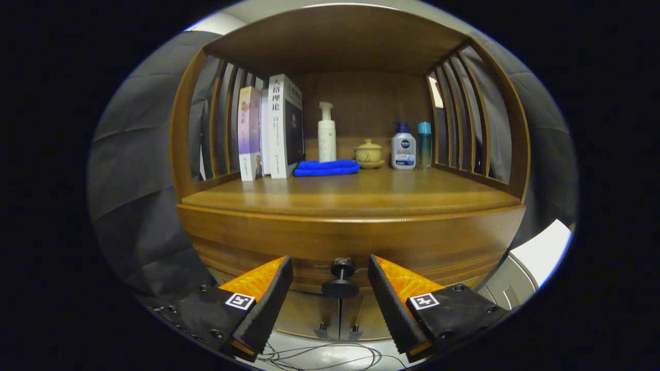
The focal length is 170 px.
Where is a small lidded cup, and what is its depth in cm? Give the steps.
Position in the image: (368, 153)
Edge pixels: (354, 154), (382, 154)
Span in pixels = 382 - 354 = 28 px
Physical span ~ 6.9 cm
Distance from the camera = focal length * physical span / span in pixels = 170 * 6.9 / 28 = 41.9 cm
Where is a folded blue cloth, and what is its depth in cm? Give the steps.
Position in the image: (326, 167)
Edge pixels: (294, 169), (359, 166)
Span in pixels = sqrt((359 - 294)**2 + (169 - 166)**2) = 65 px
Physical span ~ 13.4 cm
Distance from the camera = focal length * physical span / span in pixels = 170 * 13.4 / 65 = 35.0 cm
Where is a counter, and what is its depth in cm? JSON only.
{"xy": [355, 193], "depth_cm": 20.8}
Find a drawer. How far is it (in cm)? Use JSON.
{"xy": [289, 247], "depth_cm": 15.9}
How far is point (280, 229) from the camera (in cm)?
15.5
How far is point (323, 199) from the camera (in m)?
0.190
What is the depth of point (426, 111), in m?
0.412
